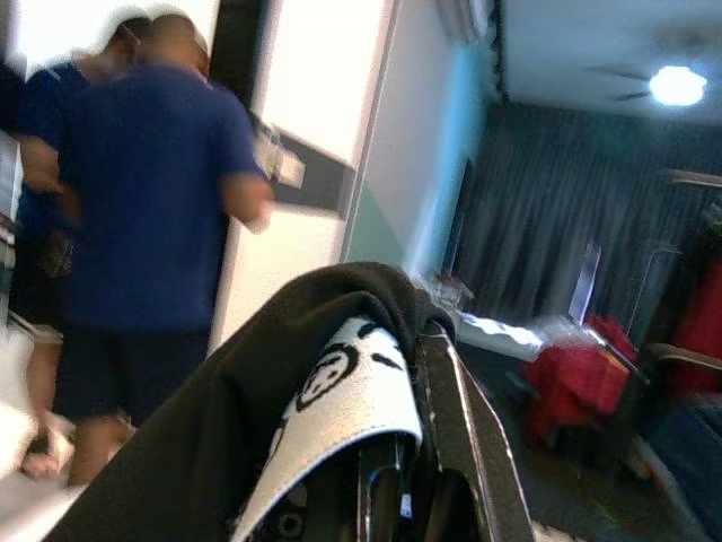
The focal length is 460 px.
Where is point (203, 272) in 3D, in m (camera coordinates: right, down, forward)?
(-0.371, 0.006, 1.058)

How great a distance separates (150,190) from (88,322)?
1.045 feet

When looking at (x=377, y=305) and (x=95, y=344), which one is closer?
(x=377, y=305)

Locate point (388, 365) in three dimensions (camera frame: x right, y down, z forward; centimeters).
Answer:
(0.4, 1.5, 7.4)

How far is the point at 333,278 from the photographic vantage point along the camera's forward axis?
9.5 cm

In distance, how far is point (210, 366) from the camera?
0.296 ft

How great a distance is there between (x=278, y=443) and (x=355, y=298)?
29mm

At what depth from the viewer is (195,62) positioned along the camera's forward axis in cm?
105.7

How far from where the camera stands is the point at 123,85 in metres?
0.943

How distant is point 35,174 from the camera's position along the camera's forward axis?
982 mm

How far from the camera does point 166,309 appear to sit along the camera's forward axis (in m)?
1.010

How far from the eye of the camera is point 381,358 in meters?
0.075

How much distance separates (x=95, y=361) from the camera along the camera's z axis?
1.019 m

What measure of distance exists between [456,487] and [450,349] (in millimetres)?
27

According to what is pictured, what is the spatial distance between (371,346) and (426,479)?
0.022m

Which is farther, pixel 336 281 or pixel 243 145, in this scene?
pixel 243 145

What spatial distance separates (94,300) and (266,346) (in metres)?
1.061

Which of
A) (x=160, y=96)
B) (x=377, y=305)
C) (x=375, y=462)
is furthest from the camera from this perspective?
(x=160, y=96)

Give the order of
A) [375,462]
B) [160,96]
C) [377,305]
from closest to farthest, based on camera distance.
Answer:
1. [375,462]
2. [377,305]
3. [160,96]

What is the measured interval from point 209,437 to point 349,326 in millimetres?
31

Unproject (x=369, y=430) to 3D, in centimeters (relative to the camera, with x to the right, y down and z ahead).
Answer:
(0.1, 2.1, 6.1)

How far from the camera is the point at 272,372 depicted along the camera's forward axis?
82 mm

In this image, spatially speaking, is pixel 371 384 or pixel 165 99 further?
pixel 165 99
